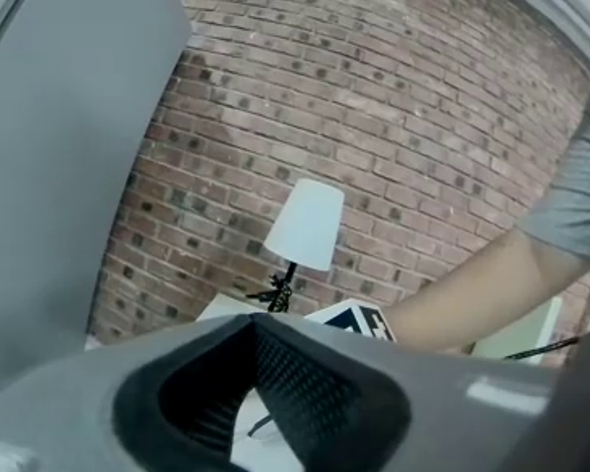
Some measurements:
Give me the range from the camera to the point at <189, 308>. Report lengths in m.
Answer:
0.728 metres
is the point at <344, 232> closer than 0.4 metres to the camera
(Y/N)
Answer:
N
